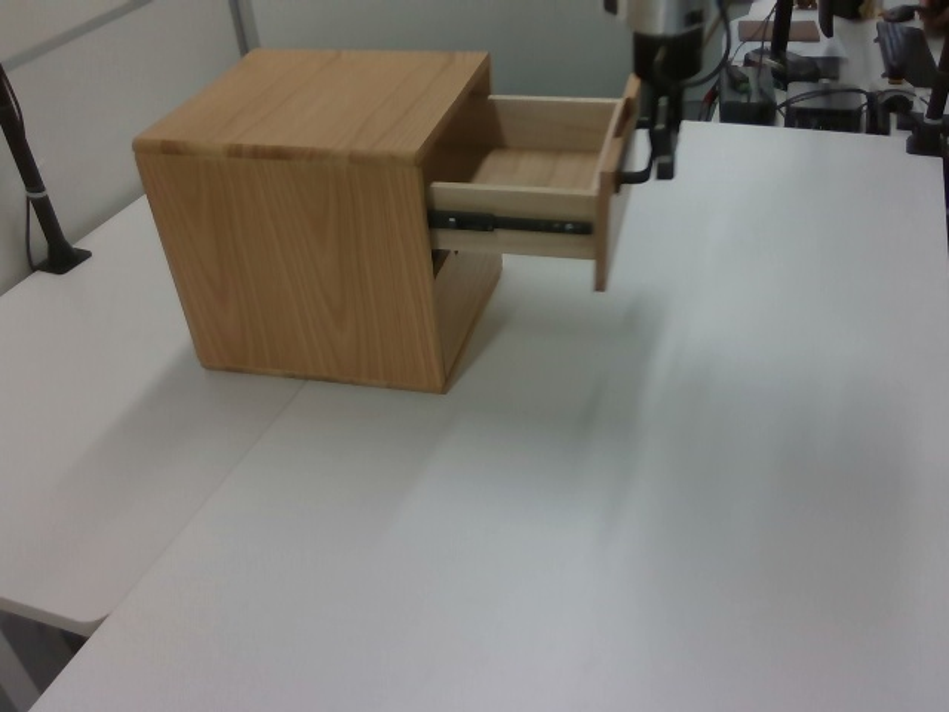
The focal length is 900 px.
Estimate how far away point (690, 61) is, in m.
0.97
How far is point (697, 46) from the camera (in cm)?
97.0
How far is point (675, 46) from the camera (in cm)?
95.6
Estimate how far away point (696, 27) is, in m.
0.98
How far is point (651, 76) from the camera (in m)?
0.98
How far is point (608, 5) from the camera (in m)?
1.00
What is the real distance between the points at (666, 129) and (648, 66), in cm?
7.1
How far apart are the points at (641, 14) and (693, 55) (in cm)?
7.5
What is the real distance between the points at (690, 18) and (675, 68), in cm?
5.5
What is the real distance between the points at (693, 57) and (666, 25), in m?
0.05
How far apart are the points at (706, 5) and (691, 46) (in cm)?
4.3
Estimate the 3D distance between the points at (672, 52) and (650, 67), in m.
0.03
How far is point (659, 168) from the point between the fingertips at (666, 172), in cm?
1.4
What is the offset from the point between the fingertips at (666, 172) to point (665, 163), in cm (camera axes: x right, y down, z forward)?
-0.6, -0.6, -2.2
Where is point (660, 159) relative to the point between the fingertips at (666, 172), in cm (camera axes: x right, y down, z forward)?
-1.2, -1.1, -2.4
